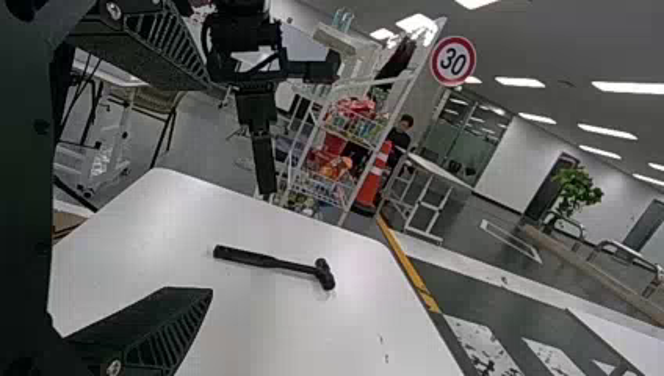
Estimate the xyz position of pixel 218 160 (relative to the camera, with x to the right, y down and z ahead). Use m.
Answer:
(-1.149, -0.251, 3.286)

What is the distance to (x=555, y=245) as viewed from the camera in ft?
19.988

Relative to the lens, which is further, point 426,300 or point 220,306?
point 426,300

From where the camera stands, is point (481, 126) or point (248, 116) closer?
point (248, 116)

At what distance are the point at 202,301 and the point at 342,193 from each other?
53.05 inches

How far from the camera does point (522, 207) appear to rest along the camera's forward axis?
236.09 inches

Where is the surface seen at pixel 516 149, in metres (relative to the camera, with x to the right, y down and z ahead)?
(3.096, -0.640, 5.871)

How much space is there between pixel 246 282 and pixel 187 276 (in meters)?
0.085

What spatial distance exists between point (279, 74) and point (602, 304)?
18.023 feet

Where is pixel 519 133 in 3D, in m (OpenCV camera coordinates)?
(3.130, -0.906, 5.830)

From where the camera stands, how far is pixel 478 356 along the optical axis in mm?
1959

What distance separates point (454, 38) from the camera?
306.1cm

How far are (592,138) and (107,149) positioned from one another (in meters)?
6.866

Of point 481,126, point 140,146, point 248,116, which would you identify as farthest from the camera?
point 481,126

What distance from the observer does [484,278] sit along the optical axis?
331.1cm

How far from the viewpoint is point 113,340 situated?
4.55 inches

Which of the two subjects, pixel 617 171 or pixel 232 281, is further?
pixel 617 171

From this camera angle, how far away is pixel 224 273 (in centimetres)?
50.7

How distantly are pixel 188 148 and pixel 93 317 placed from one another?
10.440 feet

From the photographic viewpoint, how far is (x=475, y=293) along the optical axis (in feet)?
9.340

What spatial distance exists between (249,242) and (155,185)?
0.745 feet

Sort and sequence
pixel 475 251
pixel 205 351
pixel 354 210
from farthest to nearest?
1. pixel 475 251
2. pixel 354 210
3. pixel 205 351

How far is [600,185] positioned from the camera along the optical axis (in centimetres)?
599.8
